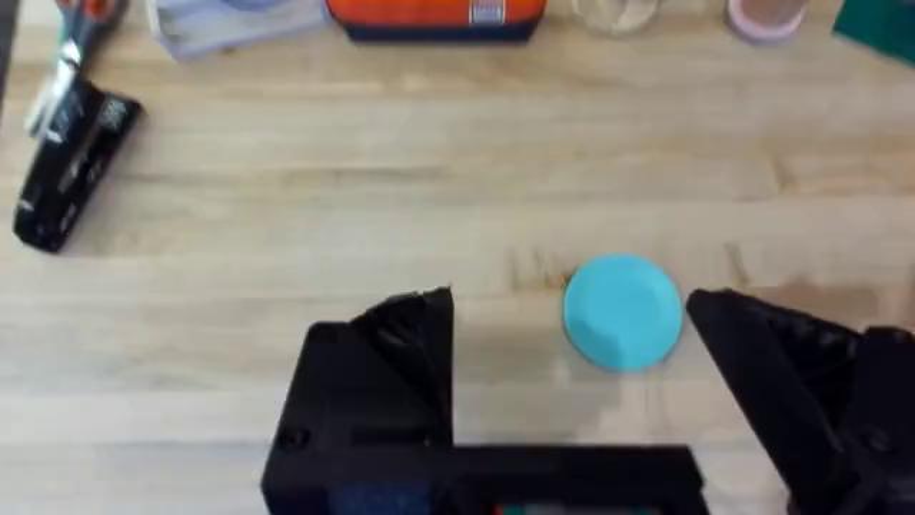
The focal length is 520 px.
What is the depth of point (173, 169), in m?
0.56
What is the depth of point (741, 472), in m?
0.49
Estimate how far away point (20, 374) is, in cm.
51.7
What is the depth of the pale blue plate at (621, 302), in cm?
51.1
